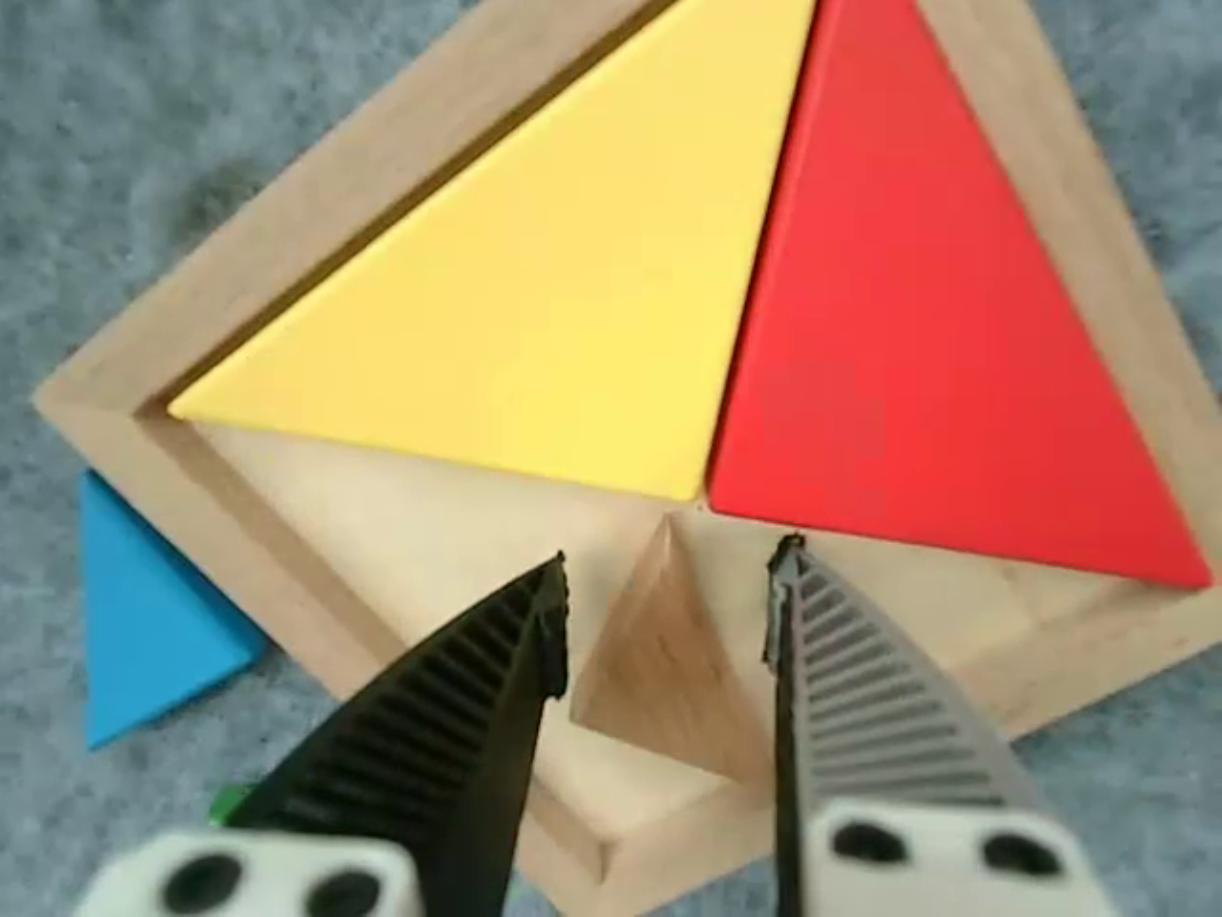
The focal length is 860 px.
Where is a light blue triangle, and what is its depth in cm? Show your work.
Location: (153, 612)
Endpoints: (84, 608), (233, 605)
Span in pixels = √((233 - 84)² + (608 - 605)²) = 149 px
Physical span ≈ 2.0 cm
Depth = focal length · physical span / span in pixels = 860 · 2.0 / 149 = 11.5 cm
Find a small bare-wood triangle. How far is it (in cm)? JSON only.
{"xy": [659, 660], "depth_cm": 11.9}
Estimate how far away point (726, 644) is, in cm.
12.9
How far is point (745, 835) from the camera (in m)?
0.14
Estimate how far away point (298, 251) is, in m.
0.10
